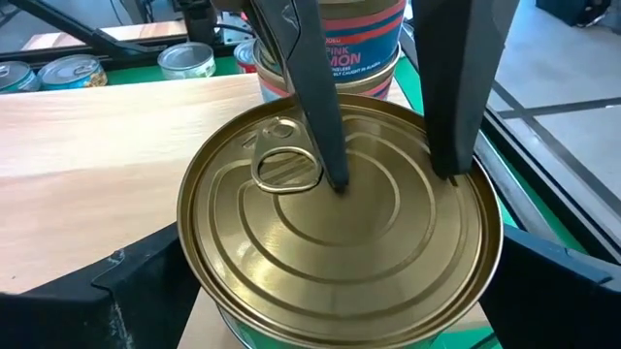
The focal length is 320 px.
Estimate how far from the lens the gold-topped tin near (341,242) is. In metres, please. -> roughly 0.076 metres
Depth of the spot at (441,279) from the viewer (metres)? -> roughly 0.071 metres
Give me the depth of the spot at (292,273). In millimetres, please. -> roughly 72 millimetres
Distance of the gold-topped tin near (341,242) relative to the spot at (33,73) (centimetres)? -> roughly 47.6 centimetres
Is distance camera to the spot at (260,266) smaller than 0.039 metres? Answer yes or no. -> no
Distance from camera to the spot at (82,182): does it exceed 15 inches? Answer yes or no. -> no
